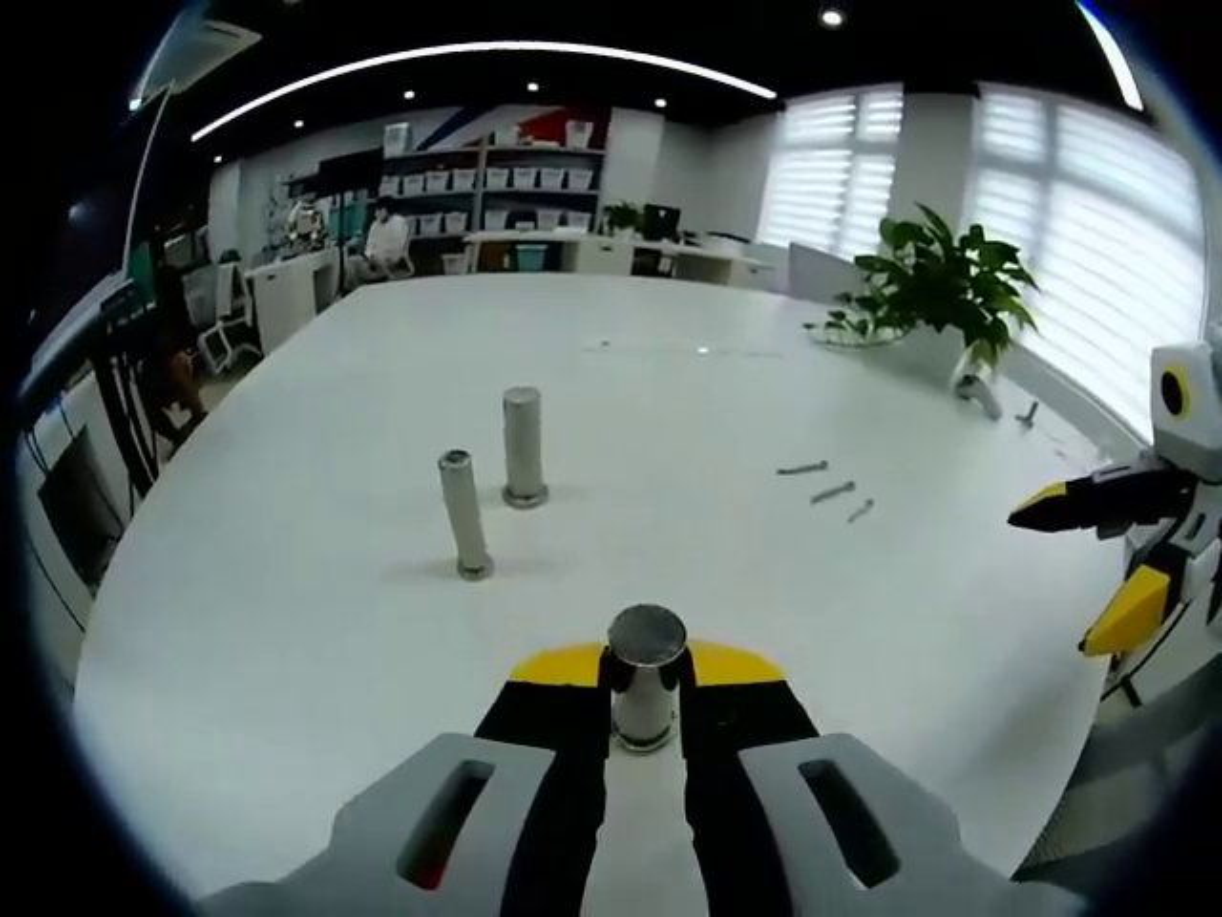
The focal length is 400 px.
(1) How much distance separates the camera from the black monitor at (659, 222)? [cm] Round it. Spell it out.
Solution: Three hundred ten centimetres
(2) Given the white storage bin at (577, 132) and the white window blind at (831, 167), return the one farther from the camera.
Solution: The white storage bin
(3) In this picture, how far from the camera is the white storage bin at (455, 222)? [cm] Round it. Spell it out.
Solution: Three hundred eighty-one centimetres
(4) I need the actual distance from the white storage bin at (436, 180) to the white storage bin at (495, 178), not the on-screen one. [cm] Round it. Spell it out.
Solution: Seventy-four centimetres
